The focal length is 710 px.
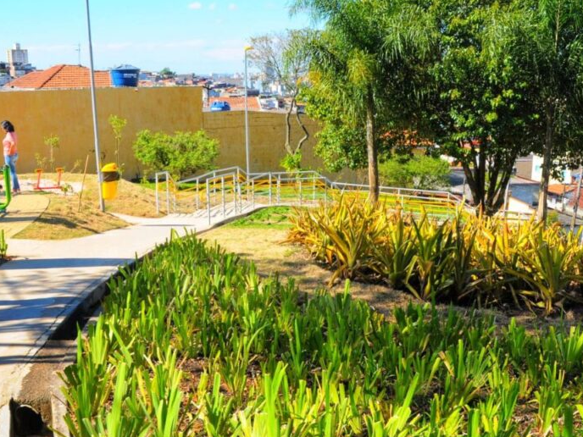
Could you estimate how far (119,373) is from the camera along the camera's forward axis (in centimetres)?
364

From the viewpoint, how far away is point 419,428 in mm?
3491

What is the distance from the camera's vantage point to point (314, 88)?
2156 centimetres

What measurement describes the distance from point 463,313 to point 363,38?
10915 millimetres

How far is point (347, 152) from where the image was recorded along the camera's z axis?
74.0ft

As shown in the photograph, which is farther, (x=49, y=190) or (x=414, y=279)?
(x=49, y=190)

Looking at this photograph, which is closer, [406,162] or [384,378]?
[384,378]

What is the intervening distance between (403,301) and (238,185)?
7.81 m

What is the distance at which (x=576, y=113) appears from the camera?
652 inches

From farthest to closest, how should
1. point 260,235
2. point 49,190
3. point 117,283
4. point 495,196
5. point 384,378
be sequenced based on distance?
point 495,196
point 49,190
point 260,235
point 117,283
point 384,378

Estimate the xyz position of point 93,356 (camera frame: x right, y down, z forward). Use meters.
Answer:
(-1.18, 0.83, 4.22)

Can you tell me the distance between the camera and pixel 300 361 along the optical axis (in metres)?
4.26

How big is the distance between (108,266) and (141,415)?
4998mm

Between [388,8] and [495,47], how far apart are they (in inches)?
103

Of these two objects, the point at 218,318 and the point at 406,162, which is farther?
the point at 406,162

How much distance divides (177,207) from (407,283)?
11344 millimetres

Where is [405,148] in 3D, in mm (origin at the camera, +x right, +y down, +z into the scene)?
(3431, -2102, 21378)

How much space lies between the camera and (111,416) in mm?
3194

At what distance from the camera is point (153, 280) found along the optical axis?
19.6 ft

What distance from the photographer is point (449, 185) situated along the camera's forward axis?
4076cm

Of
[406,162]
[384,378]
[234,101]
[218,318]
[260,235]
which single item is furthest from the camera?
[234,101]

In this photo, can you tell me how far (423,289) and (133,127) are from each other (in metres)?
19.1

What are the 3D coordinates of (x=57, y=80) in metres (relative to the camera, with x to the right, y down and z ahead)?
(-9.30, -5.50, 28.33)
